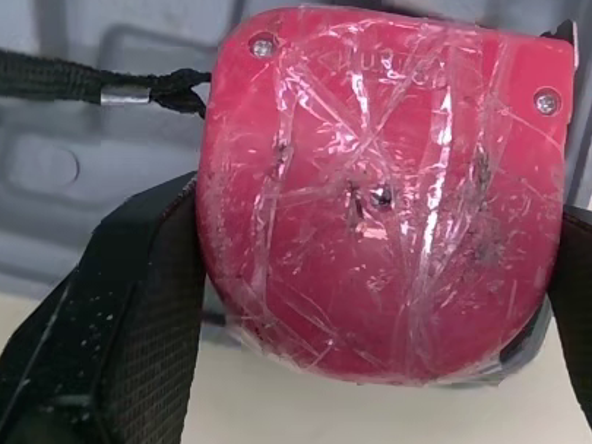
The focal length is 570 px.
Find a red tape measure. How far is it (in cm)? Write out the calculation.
Location: (379, 180)
Edge pixels: (198, 183), (561, 209)
Size in the image = √((561 - 198)² + (209 - 183)²) = 364 px
Real size ≈ 5.6 cm
Depth = focal length · real size / size in the image = 570 · 5.6 / 364 = 8.8 cm
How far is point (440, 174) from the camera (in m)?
0.084
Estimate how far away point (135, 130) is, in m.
0.110
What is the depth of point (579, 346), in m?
0.086
